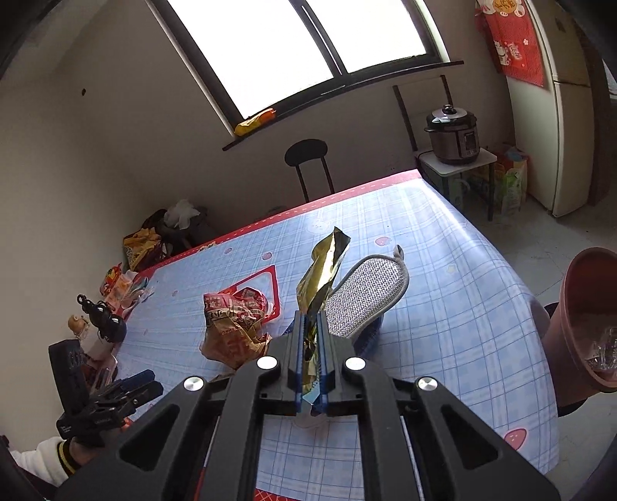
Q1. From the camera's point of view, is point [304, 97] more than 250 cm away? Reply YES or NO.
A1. NO

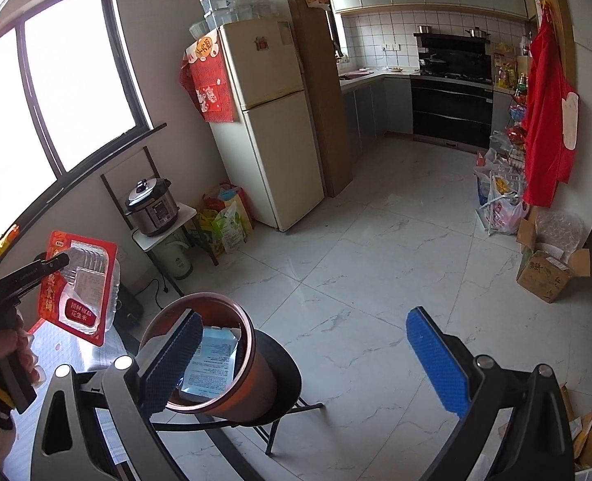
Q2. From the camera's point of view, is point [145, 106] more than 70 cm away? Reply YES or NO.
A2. YES

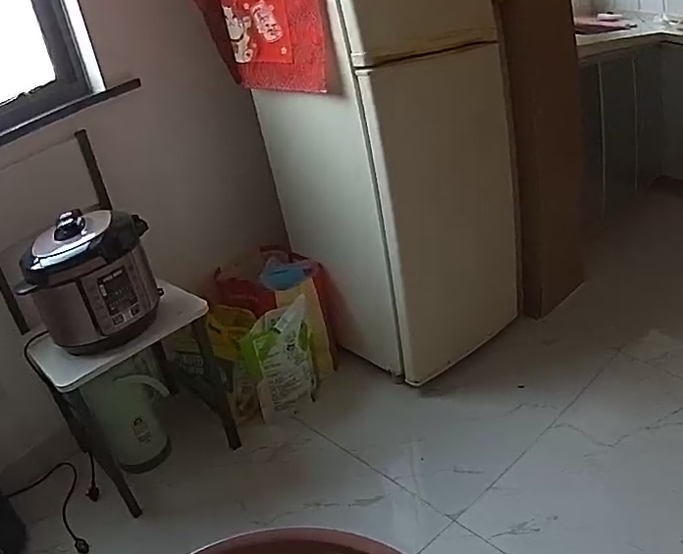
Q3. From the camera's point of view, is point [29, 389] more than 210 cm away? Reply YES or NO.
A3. NO

